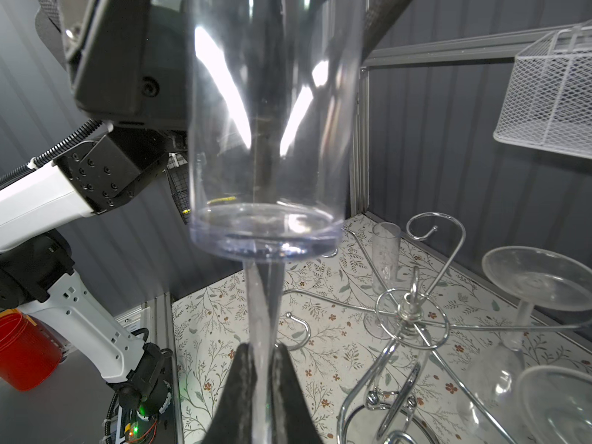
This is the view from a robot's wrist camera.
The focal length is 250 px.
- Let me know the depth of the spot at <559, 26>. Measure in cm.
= 41.6
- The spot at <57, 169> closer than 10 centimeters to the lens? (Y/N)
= N.
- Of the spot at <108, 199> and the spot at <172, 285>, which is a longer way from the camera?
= spot at <172, 285>
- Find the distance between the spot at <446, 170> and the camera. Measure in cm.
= 65.8
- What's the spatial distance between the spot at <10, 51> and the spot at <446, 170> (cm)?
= 94.8
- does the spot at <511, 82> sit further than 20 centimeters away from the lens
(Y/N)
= Y.
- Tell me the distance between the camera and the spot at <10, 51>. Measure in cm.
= 38.8
